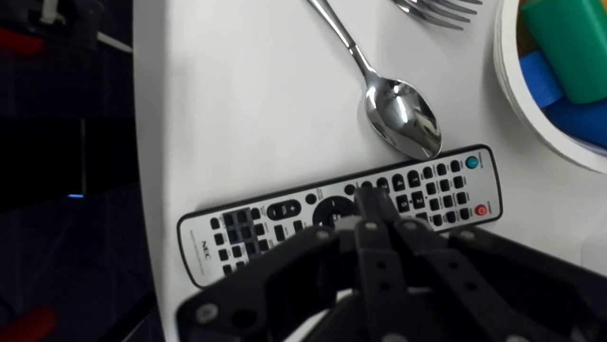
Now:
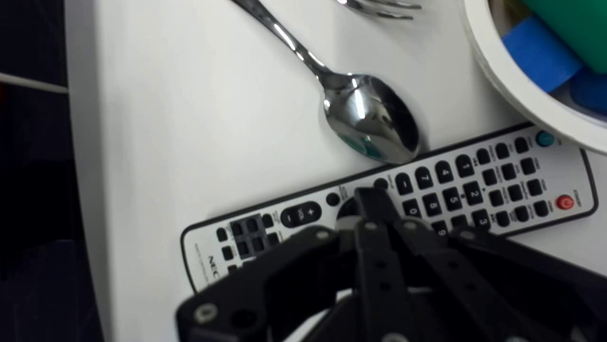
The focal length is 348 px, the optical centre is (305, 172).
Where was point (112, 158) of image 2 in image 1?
[174, 122]
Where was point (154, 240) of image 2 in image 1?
[211, 199]
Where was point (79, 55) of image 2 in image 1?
[148, 21]
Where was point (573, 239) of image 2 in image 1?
[550, 215]
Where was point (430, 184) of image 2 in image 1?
moved
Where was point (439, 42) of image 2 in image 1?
[473, 52]
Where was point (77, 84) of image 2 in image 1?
[143, 48]
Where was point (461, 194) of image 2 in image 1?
moved
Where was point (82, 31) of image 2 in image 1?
out of view
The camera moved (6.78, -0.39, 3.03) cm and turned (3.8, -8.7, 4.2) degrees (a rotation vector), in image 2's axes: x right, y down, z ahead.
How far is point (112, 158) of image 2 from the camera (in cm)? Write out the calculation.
In image 1: (174, 122)
Lens distortion: small
Corrected for the turn = (174, 122) rotated by (-3.8, 8.7, -4.2) degrees = (230, 154)
Shift in x = 230 - 112 = 118 px
Pixels from centre = 230 - 305 = -75 px
Depth = (focal length * move right - pixels from centre * move ahead) / shift = (348 * 6.78 - (-75) * 3.03) / 118 = (2359.44 - (-227.25)) / 118 = 2586.69 / 118 = 21.9 cm
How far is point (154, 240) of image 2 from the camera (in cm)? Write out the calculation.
In image 1: (211, 199)
Lens distortion: small
Corrected for the turn = (211, 199) rotated by (-3.8, 8.7, -4.2) degrees = (268, 226)
Shift in x = 268 - 154 = 114 px
Pixels from centre = 268 - 305 = -37 px
Depth = (focal length * move right - pixels from centre * move ahead) / shift = (348 * 6.78 - (-37) * 3.03) / 114 = (2359.44 - (-112.11)) / 114 = 2471.55 / 114 = 21.7 cm
